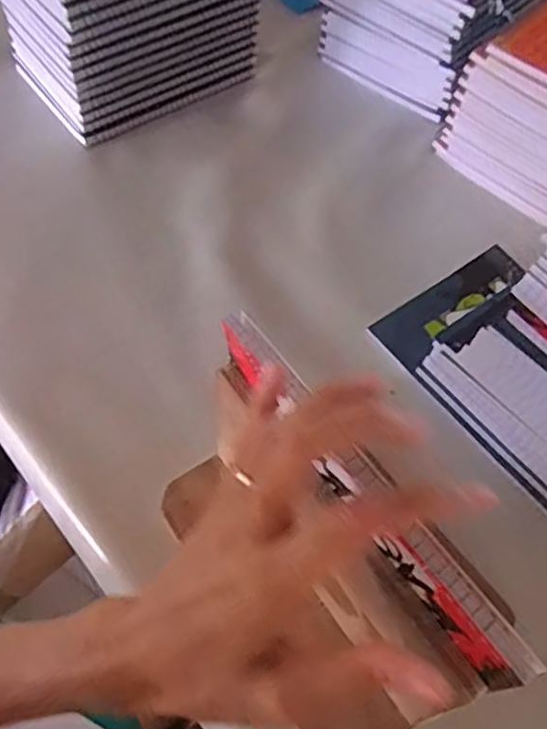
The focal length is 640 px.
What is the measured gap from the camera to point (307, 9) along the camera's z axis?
69.1cm

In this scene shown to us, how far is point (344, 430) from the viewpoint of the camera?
9.01 inches

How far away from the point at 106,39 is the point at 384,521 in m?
0.46

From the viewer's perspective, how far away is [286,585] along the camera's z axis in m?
0.23

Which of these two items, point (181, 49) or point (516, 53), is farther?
point (181, 49)

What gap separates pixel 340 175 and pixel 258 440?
0.39 meters

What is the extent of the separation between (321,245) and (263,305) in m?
0.08

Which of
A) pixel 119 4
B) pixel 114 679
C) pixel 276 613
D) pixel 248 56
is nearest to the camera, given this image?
pixel 276 613

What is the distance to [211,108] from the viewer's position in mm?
621

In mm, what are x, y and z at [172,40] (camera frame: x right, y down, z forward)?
(-89, -282, 566)

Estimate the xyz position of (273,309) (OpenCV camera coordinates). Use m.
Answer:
(-0.001, -0.042, 0.503)

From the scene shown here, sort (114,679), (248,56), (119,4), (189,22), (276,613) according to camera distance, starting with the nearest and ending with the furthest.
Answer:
(276,613), (114,679), (119,4), (189,22), (248,56)

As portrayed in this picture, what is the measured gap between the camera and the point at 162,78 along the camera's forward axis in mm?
587

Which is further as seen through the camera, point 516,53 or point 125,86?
point 125,86

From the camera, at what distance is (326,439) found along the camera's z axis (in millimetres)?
229

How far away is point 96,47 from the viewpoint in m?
0.52

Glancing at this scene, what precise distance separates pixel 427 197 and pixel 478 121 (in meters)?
0.07

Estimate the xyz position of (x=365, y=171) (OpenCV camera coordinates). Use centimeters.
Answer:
(8.1, -17.1, 58.4)

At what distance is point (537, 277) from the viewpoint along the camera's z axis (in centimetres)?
35.6

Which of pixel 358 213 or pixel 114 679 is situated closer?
pixel 114 679

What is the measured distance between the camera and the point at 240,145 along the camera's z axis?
589mm

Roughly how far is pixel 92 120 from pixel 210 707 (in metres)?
0.49

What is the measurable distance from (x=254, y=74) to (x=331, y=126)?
0.321 ft
